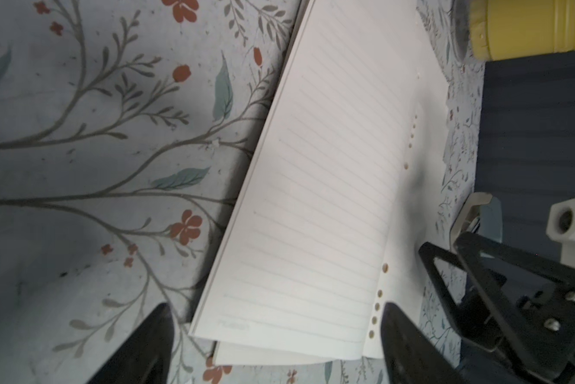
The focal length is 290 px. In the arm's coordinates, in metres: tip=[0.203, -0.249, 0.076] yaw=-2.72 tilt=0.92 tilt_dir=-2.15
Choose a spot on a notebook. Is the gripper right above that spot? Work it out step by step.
Notebook: pixel (329, 182)
Going straight down, the gripper lands at: (181, 267)
Offset right in the image ≈ 0.095 m
Offset up in the image ≈ 0.030 m
Image right, in the arm's axes = (cos(yaw), sin(yaw)) = (cos(-2.72), sin(-2.72)) = (-0.912, -0.409)
Image up, in the arm's axes = (-sin(yaw), cos(yaw)) = (0.409, -0.912)
Move = offset right × image right + offset up × image up = 0.095 × (-0.912, -0.409) + 0.030 × (0.409, -0.912) = (-0.074, -0.066) m
New position = tip + move = (0.203, -0.249) + (-0.074, -0.066) = (0.129, -0.315) m
Length of the move = √((-0.074)² + (-0.066)²) = 0.099 m
Lined up (within 0.02 m)? 0.099 ≥ 0.02, so no
